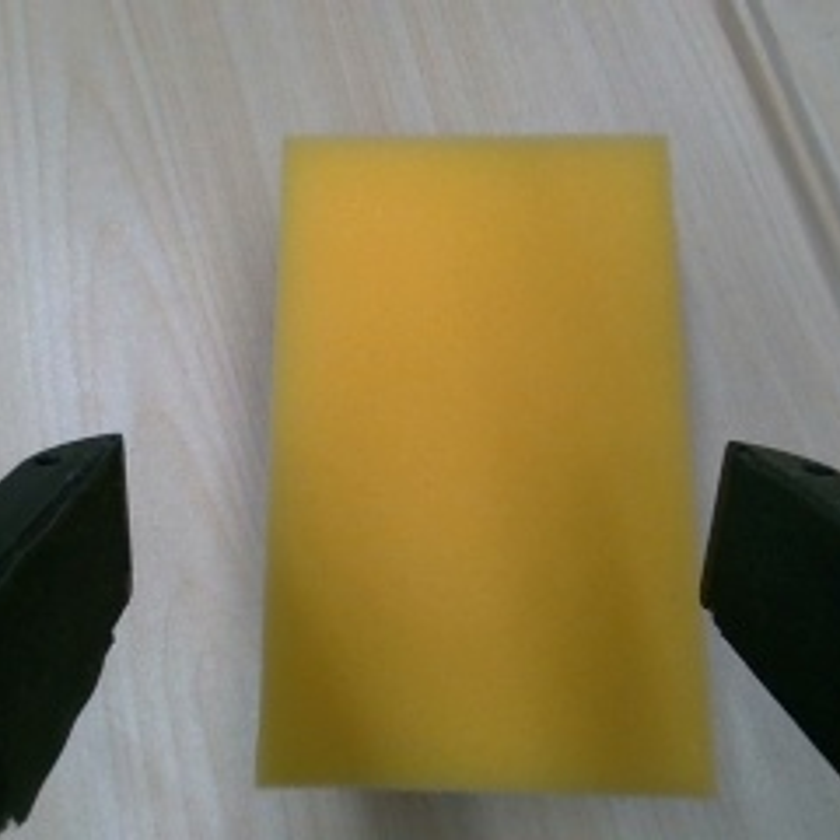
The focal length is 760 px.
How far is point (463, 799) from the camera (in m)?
0.14
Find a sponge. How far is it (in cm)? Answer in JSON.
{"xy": [484, 624], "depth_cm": 11.8}
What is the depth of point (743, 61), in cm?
17.4
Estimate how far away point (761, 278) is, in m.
0.16
